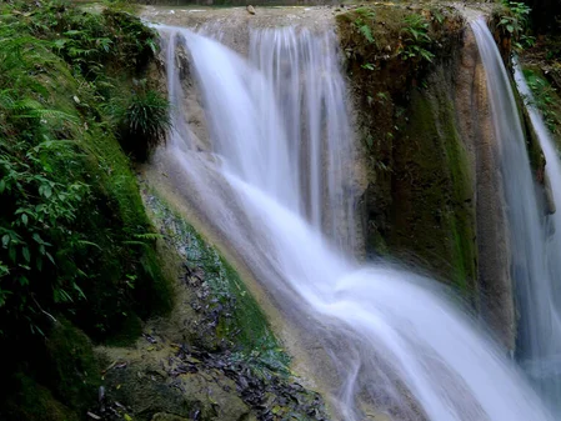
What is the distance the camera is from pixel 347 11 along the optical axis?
883cm

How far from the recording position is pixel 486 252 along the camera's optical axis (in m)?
9.17

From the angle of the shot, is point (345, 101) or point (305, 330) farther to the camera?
point (345, 101)

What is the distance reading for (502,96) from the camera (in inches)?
387

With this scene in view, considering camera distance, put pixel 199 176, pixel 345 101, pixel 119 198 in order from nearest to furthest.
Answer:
pixel 119 198 < pixel 199 176 < pixel 345 101

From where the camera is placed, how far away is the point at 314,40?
844 cm

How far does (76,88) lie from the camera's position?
19.0ft

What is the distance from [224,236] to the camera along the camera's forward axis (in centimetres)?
600

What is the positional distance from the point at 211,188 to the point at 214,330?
5.40ft

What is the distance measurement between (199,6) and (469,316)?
687 centimetres

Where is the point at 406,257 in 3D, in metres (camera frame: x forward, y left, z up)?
(8.43, -1.47, -0.55)

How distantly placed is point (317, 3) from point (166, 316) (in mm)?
9238

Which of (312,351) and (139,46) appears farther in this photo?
(139,46)

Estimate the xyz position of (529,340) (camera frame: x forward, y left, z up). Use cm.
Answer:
(1013, -349, -183)

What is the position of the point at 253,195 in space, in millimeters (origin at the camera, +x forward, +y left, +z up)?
(6958, 260, 142)

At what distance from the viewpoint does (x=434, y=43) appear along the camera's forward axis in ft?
29.6

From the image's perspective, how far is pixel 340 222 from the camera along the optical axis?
7804 mm

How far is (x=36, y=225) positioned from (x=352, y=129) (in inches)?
197

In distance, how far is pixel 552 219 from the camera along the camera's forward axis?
11684 millimetres

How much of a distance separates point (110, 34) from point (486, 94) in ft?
16.3

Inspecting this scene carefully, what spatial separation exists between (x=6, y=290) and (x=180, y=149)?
10.9 ft

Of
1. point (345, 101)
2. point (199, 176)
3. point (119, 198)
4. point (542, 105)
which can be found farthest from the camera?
point (542, 105)

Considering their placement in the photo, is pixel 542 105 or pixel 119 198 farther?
pixel 542 105
